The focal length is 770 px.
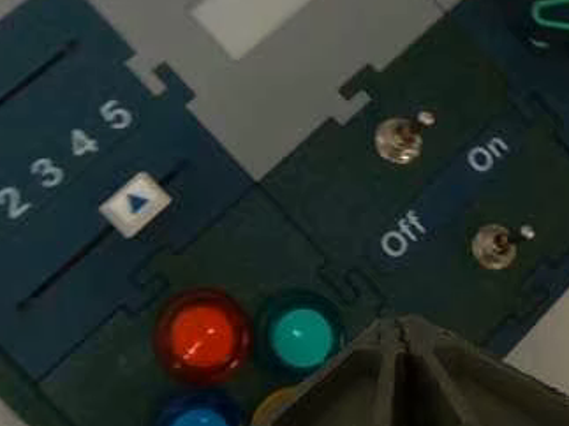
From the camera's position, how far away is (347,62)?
0.284m

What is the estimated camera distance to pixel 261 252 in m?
0.272

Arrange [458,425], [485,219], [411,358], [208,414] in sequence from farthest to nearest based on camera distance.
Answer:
[485,219], [208,414], [411,358], [458,425]

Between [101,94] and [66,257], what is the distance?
0.058 metres

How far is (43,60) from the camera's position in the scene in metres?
0.269

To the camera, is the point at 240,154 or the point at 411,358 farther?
the point at 240,154

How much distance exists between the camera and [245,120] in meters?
0.277

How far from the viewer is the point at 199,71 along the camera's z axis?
0.277m

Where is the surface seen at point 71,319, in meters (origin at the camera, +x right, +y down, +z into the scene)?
(-0.070, 0.036, 0.261)

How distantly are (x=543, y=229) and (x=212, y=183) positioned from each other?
12.7cm

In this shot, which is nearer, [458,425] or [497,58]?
[458,425]

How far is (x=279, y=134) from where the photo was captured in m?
0.278

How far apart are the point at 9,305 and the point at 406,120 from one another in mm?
152

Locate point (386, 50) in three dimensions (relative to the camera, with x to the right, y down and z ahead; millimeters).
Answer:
(39, -62, 286)

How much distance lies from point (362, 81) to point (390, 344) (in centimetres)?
17.8

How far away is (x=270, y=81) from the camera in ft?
0.918

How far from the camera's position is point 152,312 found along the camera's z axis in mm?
265

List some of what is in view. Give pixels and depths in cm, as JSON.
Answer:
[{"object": "red button", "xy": [199, 337], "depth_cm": 25.8}]
